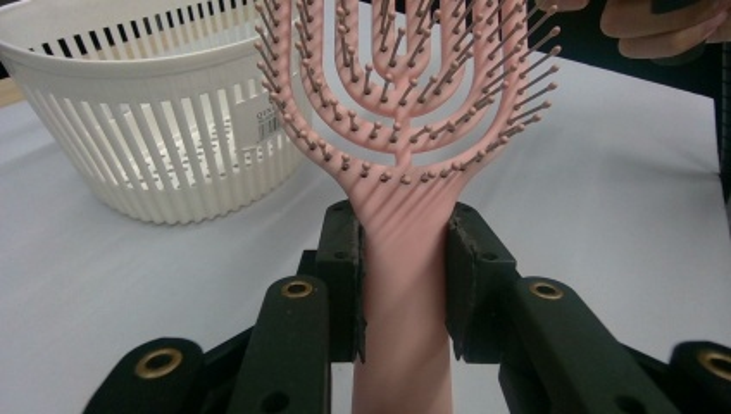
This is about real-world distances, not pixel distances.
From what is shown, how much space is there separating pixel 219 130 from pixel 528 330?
16.4 cm

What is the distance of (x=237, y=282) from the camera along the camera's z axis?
195 mm

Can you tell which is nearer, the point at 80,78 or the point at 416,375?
the point at 416,375

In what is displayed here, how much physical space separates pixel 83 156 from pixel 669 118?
47.9cm

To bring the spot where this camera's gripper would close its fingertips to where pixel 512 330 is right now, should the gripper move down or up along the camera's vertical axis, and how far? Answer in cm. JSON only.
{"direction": "down", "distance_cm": 1.7}

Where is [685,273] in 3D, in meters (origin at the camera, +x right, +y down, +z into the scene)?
(0.193, 0.040, 0.222)

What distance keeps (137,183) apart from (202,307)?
0.236 ft

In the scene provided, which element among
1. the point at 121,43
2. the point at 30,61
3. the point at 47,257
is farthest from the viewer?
the point at 121,43

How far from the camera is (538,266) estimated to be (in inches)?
8.60

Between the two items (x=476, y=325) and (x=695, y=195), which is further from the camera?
(x=695, y=195)

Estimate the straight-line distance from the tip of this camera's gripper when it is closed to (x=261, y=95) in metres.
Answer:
0.115

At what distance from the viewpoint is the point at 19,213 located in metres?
0.217

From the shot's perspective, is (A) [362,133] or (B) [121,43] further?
(B) [121,43]

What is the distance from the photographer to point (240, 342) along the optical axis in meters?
0.068

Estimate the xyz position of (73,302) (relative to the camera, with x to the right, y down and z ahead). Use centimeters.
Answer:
(-14.1, 4.7, 18.0)

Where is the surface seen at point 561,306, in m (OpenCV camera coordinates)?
(0.035, 0.018, 0.066)

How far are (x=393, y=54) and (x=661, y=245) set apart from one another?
0.817 feet

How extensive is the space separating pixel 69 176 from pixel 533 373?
0.288 meters

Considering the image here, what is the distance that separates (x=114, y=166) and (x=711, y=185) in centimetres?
40.7

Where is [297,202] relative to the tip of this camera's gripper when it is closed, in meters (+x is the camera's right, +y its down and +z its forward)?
(-0.053, -0.009, 0.128)

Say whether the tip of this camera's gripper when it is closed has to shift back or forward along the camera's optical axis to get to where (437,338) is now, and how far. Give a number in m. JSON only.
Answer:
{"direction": "back", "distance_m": 0.025}

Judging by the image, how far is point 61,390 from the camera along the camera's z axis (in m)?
0.152

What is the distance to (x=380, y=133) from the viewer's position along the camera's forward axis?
8.2cm

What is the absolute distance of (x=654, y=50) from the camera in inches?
7.75

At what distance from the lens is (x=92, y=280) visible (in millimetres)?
189

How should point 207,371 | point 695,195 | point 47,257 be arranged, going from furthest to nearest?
point 695,195 → point 47,257 → point 207,371

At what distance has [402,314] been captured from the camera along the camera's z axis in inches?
3.39
